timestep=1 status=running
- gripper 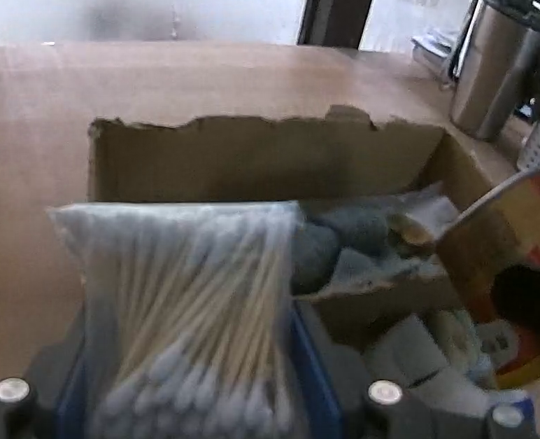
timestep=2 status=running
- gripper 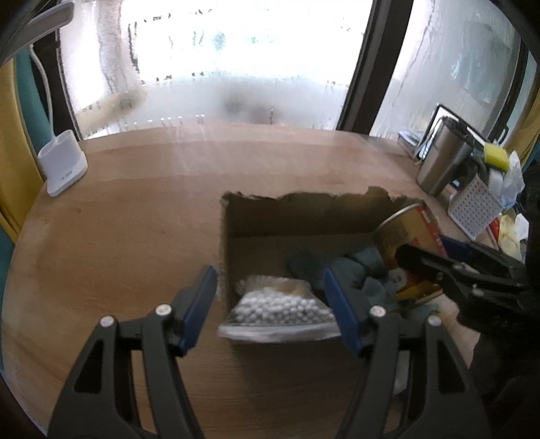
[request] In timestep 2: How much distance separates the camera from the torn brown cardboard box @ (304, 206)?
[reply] 20.3 centimeters, roughly.
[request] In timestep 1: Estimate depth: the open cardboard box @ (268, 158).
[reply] Roughly 27.6 centimeters from the viewpoint.
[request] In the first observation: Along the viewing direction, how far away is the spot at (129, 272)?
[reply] 10.2 centimeters or so.
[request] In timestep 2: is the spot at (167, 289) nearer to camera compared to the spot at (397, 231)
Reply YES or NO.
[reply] NO.
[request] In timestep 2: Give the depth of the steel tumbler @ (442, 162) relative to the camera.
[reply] Roughly 28.7 centimeters from the viewpoint.
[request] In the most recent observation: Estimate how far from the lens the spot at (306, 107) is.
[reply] About 45.5 centimeters.
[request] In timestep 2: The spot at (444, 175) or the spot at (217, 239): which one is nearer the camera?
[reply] The spot at (217, 239), I think.
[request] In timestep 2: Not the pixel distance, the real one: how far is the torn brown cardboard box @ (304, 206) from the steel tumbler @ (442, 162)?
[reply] Estimated: 32.9 centimeters.
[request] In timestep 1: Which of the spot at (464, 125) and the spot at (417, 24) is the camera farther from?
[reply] The more distant is the spot at (417, 24).
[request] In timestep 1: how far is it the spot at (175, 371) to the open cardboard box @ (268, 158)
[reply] My estimate is 20.1 centimeters.
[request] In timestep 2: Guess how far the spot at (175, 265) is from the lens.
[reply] Looks like 20.4 centimeters.
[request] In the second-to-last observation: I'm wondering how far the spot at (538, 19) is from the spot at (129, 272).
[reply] About 46.3 centimeters apart.
